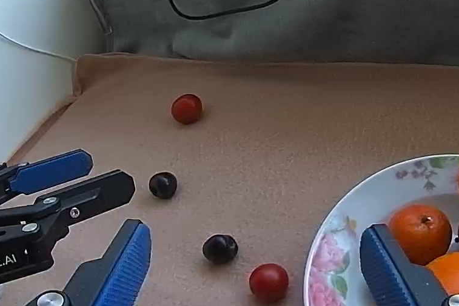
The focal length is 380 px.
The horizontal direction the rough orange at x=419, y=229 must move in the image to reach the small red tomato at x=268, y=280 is left.
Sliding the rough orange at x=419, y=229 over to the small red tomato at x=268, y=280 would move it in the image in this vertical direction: down.
